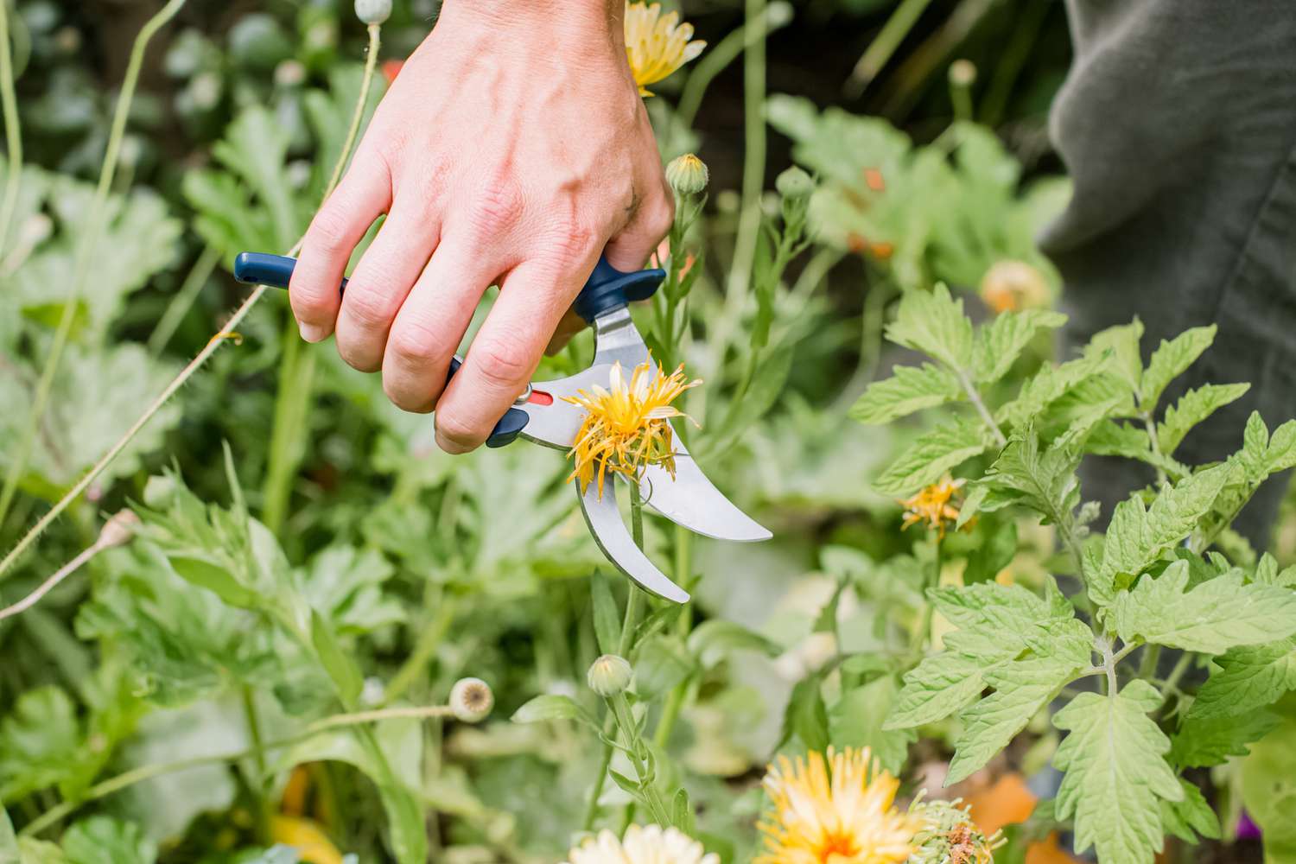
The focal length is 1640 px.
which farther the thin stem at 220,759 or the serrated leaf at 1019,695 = the thin stem
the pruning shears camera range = 20.2 inches
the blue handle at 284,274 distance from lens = 19.9 inches
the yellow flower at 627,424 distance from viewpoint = 19.1 inches
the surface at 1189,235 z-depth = 26.3 inches
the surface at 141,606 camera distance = 25.1 inches
